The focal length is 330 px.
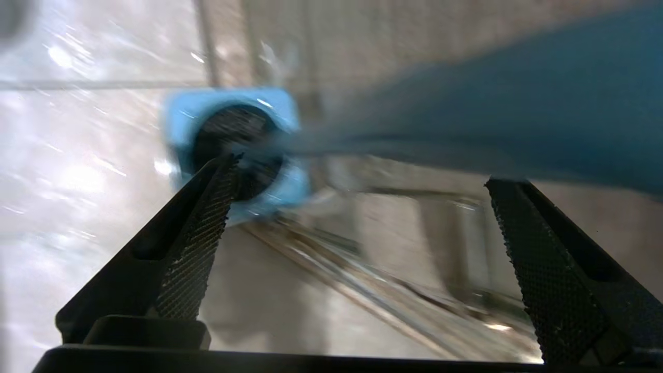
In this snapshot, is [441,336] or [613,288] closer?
[613,288]

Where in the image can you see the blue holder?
(233, 150)

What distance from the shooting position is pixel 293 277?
0.480 meters

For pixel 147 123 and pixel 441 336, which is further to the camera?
pixel 441 336

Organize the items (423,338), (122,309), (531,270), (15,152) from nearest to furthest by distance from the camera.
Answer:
(122,309) < (531,270) < (15,152) < (423,338)

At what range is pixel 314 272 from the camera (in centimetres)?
48.5

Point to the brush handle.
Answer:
(491, 119)

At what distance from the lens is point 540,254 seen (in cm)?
9.0

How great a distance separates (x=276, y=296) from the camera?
1.540 ft

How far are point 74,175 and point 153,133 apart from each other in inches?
3.53

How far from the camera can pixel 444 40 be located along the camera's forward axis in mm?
562

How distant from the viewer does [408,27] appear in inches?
20.51

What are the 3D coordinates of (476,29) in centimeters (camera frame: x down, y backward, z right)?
(-28.5, -60.5, 26.1)

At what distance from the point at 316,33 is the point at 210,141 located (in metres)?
0.267

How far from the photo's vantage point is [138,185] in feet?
1.238

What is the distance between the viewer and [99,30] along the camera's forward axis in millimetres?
360

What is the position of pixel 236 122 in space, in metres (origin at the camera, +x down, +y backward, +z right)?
(-0.048, -0.252, -0.074)

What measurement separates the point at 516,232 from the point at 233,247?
15.33 inches

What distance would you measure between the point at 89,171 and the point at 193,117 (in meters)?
0.203
